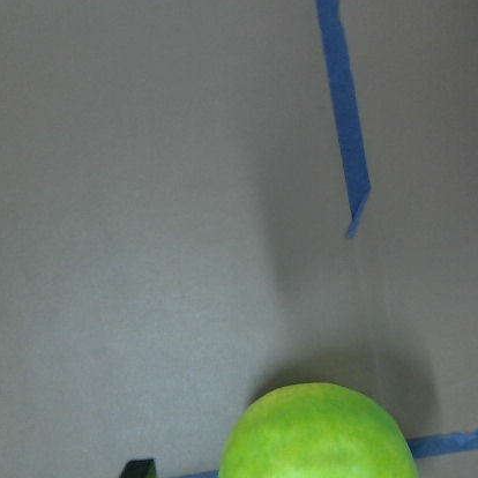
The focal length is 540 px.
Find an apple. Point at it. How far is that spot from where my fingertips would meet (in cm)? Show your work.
Where the fingertips would meet: at (317, 469), depth: about 16.0 cm
Apple: at (316, 476), depth: about 18.7 cm
Forward = object depth - fingertip depth = 18.7 - 16.0 = 2.7 cm
Right of the fingertips: about 0.2 cm
Down from the fingertips: about 1.2 cm
Total distance = sqrt(forward^2 + right^2 + down^2) = sqrt(2.7^2 + 0.2^2 + 1.2^2) = 3.0 cm
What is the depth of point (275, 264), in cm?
23.0
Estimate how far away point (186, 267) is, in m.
0.232
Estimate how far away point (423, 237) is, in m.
0.224
